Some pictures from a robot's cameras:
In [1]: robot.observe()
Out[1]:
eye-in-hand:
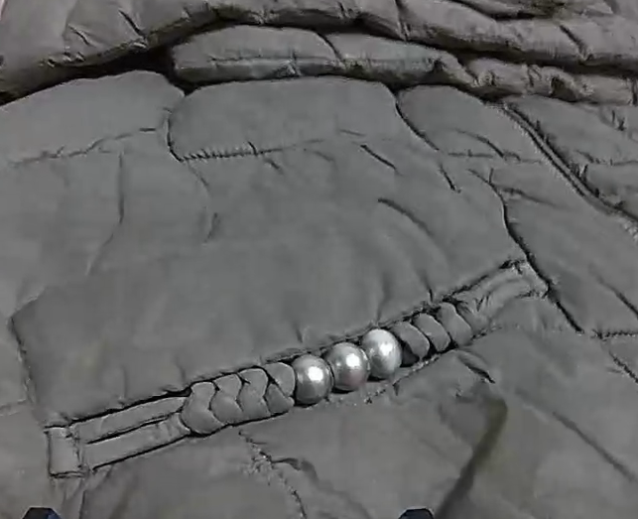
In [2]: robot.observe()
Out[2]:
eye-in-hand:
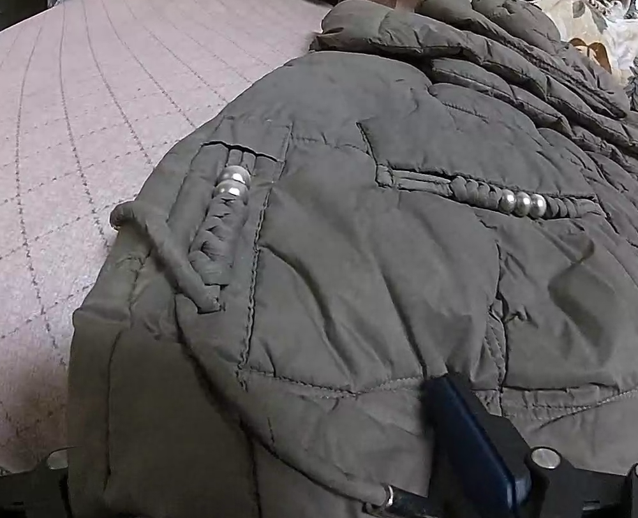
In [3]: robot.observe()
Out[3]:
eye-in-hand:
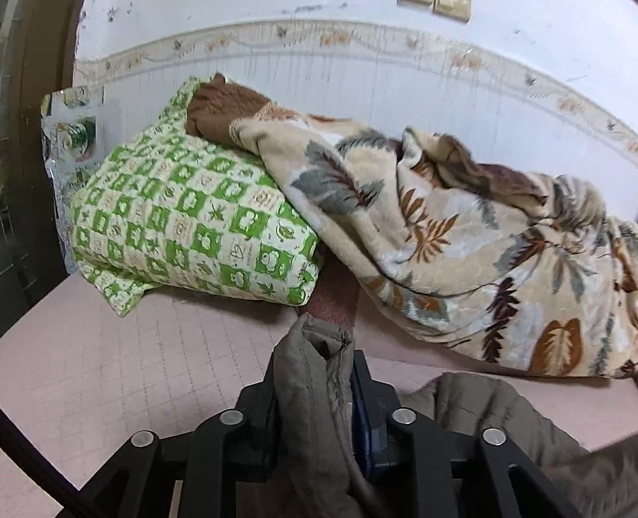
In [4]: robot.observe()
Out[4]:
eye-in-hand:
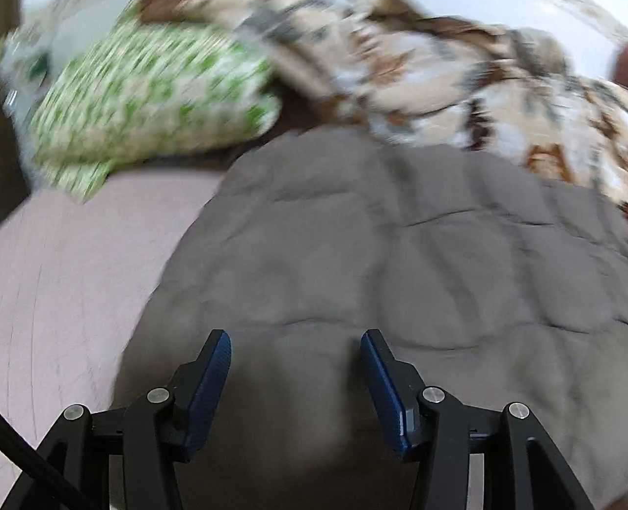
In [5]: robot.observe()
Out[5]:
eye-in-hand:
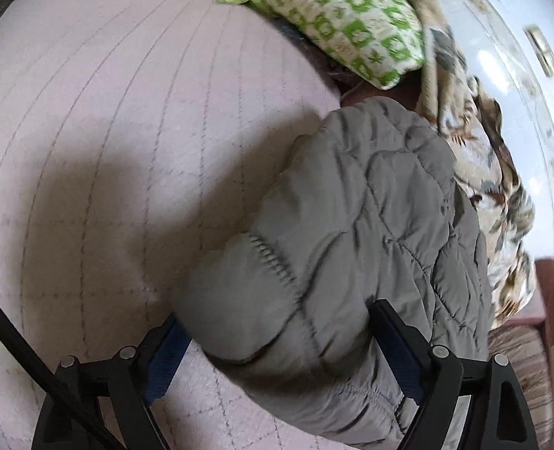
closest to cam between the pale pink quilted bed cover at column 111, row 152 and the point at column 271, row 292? The point at column 271, row 292 is closest.
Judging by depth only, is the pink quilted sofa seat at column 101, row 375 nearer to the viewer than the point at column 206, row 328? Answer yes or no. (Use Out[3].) yes
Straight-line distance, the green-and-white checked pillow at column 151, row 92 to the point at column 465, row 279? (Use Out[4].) My estimate is 0.410 m.
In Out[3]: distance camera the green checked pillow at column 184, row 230 I'd say 0.378 m.
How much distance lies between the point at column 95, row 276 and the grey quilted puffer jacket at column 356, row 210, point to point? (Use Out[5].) Straight line: 0.136 m.
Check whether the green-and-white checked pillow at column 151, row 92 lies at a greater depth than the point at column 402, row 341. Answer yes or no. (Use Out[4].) yes
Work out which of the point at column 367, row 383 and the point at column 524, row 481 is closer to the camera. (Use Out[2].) The point at column 524, row 481, it seems.
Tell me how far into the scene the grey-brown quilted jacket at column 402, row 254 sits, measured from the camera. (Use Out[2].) 0.124 m, roughly.
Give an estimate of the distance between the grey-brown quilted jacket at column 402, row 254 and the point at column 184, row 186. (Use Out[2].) Around 0.075 m, point to point.
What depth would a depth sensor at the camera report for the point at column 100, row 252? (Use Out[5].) I'd say 0.094 m.
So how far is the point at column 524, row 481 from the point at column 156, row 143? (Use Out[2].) Around 0.205 m.
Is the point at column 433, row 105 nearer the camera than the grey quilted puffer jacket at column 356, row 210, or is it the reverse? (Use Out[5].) the grey quilted puffer jacket at column 356, row 210
